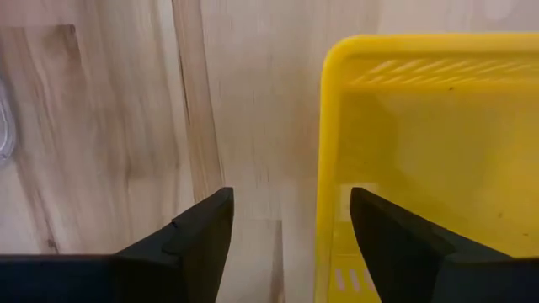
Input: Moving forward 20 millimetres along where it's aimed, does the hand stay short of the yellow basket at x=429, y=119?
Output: yes
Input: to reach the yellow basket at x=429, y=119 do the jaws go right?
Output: yes
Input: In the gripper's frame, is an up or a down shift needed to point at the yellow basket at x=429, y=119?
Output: up
